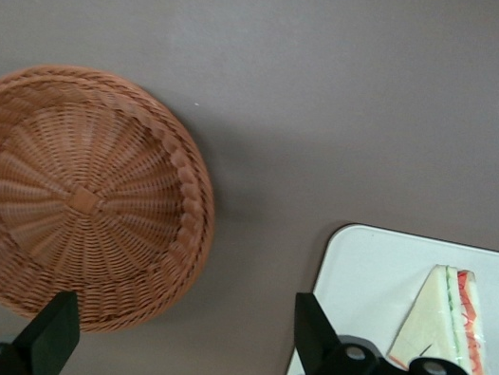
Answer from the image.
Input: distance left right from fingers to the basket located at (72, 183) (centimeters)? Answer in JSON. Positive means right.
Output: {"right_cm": -15.0}
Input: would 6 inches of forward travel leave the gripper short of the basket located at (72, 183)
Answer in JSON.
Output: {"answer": true}
